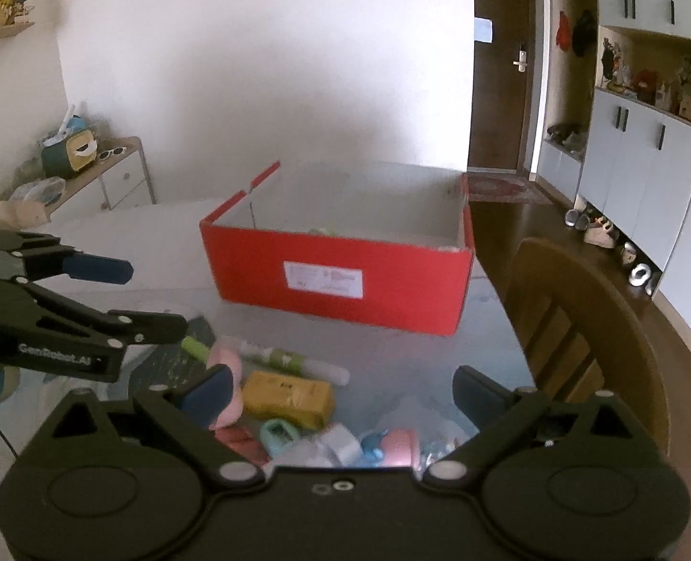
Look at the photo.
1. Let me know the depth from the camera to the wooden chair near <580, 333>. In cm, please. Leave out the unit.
38.5
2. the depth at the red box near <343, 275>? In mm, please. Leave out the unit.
327
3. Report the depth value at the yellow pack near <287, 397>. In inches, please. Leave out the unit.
10.3
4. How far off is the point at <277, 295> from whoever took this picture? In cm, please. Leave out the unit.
37.0
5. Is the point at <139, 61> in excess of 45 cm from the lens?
Yes.
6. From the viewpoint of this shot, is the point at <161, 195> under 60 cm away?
No.
